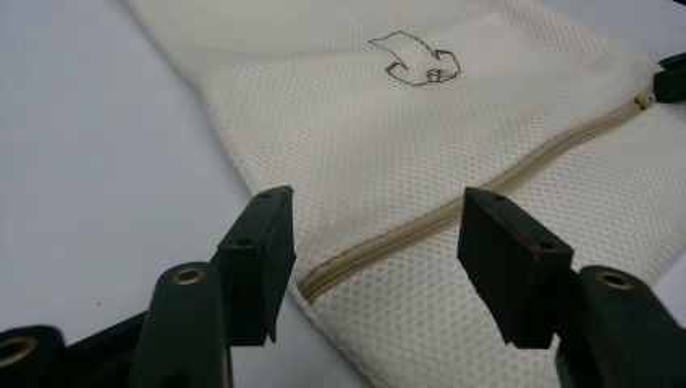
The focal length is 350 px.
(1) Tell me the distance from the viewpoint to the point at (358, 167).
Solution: 0.196 m
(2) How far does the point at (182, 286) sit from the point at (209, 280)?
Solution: 0.005 m
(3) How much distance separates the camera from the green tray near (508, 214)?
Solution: Not visible
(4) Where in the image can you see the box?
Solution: Not in view
